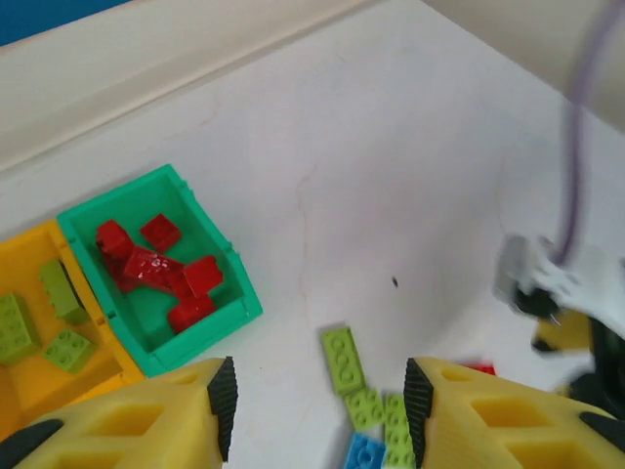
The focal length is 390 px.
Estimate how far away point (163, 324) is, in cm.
39.7
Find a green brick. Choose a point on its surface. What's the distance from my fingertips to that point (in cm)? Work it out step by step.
Where the fingertips would meet: at (319, 376), depth ≈ 9.4 cm
Green brick: at (70, 351), depth ≈ 36.0 cm
Ahead = object depth - fingertip depth = 36.0 - 9.4 = 26.6 cm
Right of the fingertips ≈ -23.1 cm
Down from the fingertips ≈ 7.6 cm
Total distance = √(ahead² + right² + down²) = √(26.6² + (-23.1)² + 7.6²) = 36.0 cm
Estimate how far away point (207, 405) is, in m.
0.075
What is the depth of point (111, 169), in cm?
49.2
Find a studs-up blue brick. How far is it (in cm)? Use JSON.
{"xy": [367, 451], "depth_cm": 34.0}
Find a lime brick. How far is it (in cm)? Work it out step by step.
Position in the image: (18, 332)
Edges: (20, 297), (20, 360)
Size in the image = 360 - 297 = 63 px
True size ≈ 6.1 cm
Depth = focal length × true size / size in the image = 390 × 6.1 / 63 = 37.8 cm
